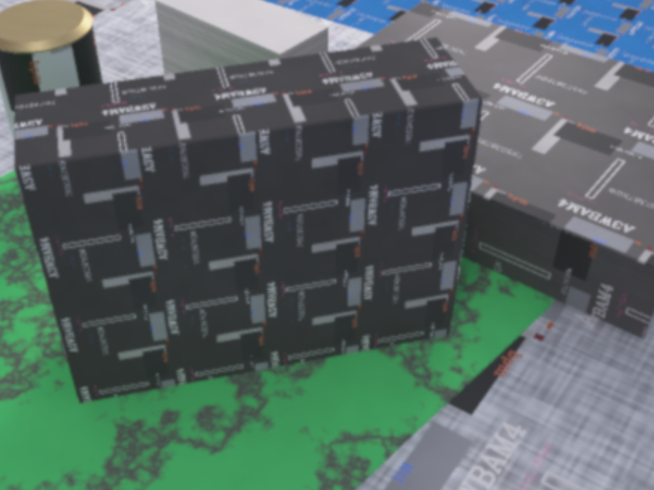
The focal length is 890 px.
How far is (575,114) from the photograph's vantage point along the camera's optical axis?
1.935ft

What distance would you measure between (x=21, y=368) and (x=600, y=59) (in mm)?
444

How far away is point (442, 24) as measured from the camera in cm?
68.4

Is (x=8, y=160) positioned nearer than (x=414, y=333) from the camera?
No

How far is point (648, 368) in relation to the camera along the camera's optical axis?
19.55 inches

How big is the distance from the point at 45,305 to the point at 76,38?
0.163 metres

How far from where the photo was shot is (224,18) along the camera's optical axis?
25.84 inches

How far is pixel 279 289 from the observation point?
0.452 metres

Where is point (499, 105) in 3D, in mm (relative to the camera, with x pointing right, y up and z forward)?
(114, 92, 598)

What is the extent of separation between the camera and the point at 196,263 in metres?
0.427

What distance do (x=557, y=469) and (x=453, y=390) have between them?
2.61 inches

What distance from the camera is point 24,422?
46.0cm

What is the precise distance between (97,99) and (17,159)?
54mm

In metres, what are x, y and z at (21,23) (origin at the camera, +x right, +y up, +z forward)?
(-0.188, 0.137, 0.538)

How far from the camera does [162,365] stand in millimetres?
466
